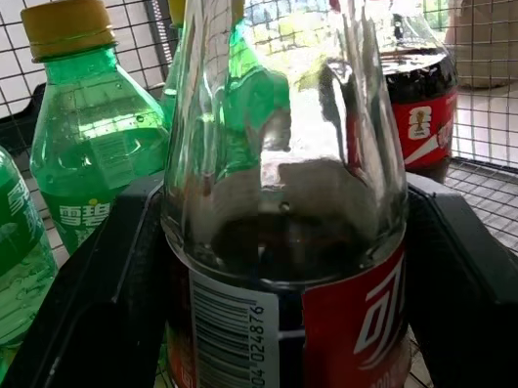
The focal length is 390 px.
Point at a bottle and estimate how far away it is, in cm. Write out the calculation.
Position in the image: (100, 136)
Edges: (34, 137), (142, 90)
Size in the image = √((142 − 34)² + (137 − 90)²) = 118 px
Physical size ≈ 4.4 cm
Depth = focal length × physical size / size in the image = 390 × 4.4 / 118 = 14.5 cm
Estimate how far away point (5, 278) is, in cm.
12.8
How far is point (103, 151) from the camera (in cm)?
13.9
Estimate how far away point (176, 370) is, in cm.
7.7
